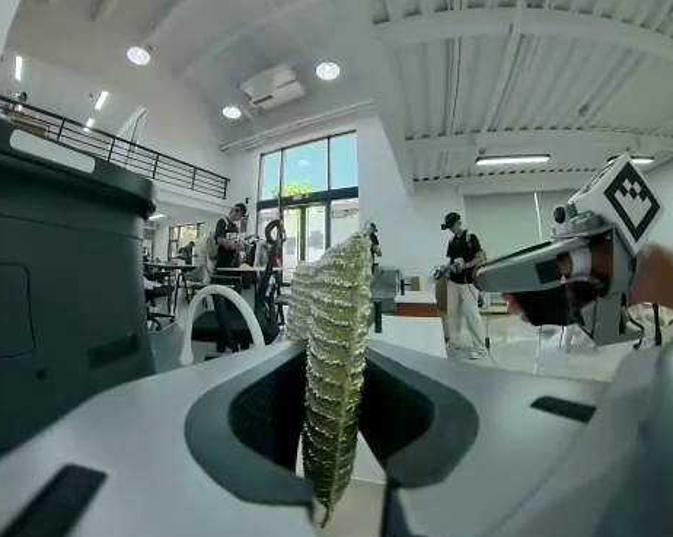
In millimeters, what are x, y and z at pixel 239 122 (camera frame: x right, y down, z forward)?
(-2967, -4353, 5389)

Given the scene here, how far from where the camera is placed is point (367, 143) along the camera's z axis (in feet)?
15.21

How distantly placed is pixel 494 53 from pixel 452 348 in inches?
117.25

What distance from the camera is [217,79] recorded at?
370.3cm

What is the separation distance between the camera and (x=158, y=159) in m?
3.97

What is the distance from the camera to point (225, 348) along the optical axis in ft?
4.27

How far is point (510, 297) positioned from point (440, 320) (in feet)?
4.04

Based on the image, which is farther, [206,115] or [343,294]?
[206,115]

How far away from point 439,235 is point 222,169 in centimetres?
635.3

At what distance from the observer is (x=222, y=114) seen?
5027 mm

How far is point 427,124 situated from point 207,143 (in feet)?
19.55

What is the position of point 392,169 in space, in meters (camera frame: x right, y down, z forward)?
(1.287, -2.207, 4.536)

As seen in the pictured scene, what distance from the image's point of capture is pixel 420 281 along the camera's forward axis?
14.758 ft

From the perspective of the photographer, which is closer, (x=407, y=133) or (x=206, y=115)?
(x=407, y=133)

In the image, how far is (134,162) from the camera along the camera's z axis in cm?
347.8

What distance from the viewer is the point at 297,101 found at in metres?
4.59

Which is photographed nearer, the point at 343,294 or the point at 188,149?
the point at 343,294

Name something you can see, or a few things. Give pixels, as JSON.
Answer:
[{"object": "scrubber", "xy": [332, 368]}]
